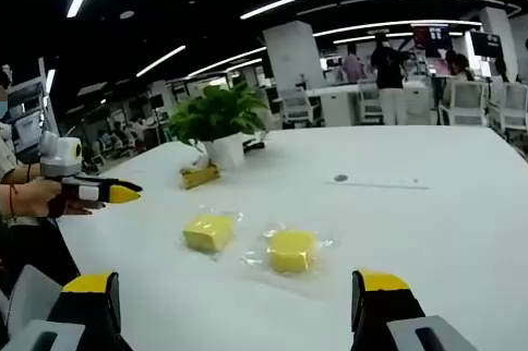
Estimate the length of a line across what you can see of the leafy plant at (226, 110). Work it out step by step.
Actual size ≈ 36.4 cm
Edges: (171, 118), (265, 106)
Apparent size = √((265 − 171)² + (118 − 106)²) = 95 px
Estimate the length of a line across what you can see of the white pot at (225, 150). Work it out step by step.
Actual size ≈ 12.6 cm
Edges: (211, 157), (242, 149)
Apparent size = √((242 − 211)² + (157 − 149)²) = 32 px
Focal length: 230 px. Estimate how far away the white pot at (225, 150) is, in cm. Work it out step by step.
Depth = focal length × actual size / apparent size = 230 × 12.6 / 32 = 90.6 cm
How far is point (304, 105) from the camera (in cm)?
325.5
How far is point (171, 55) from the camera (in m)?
5.003
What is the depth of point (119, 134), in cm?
534.8
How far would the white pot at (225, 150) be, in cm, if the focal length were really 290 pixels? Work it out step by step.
Depth = focal length × actual size / apparent size = 290 × 12.6 / 32 = 114.2 cm
